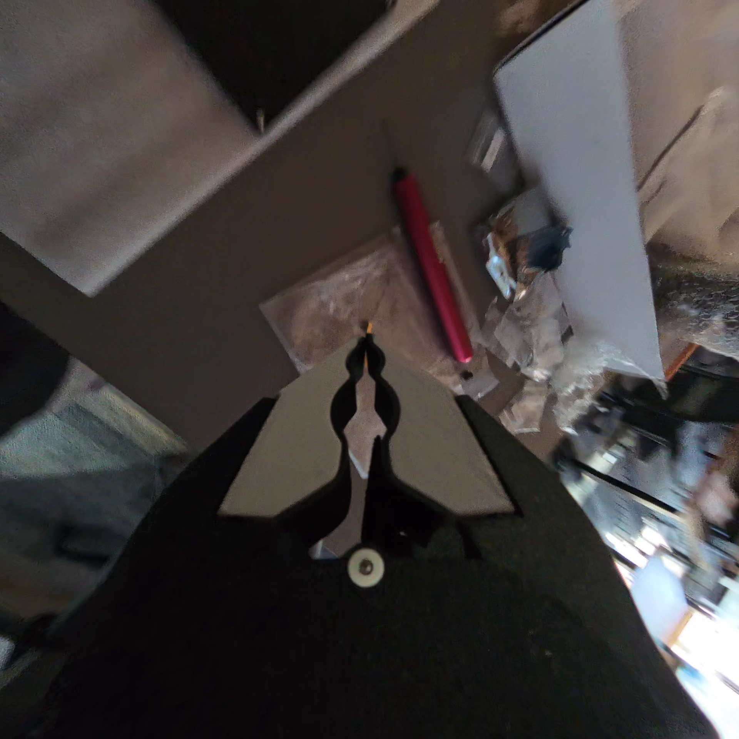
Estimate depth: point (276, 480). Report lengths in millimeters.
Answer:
71 millimeters, roughly.
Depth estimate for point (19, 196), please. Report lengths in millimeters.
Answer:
That's 156 millimeters.
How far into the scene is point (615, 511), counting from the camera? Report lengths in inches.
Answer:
Point (615, 511) sits about 111.6 inches away.
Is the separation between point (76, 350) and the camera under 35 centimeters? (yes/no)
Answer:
Yes
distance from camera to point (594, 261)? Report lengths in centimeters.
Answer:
Roughly 29.4 centimeters from the viewpoint.
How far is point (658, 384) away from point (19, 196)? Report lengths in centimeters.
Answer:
Looks like 52.8 centimeters.
